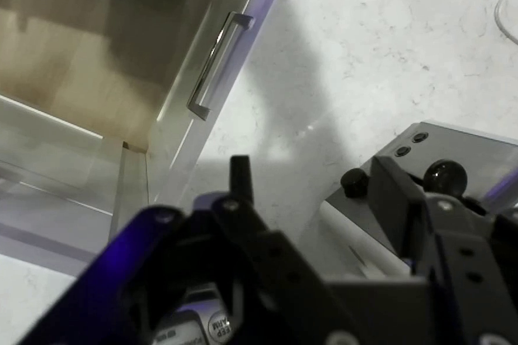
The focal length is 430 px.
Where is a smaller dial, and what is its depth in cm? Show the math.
Pixel: (354, 182)
Endpoints: (354, 168), (354, 198)
Size in the image = 198 - 168 = 30 px
Physical size ≈ 2.9 cm
Distance = focal length * physical size / size in the image = 430 * 2.9 / 30 = 41.6 cm
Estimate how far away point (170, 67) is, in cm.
133.0
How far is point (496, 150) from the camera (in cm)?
34.3
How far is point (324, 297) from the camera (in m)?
0.08
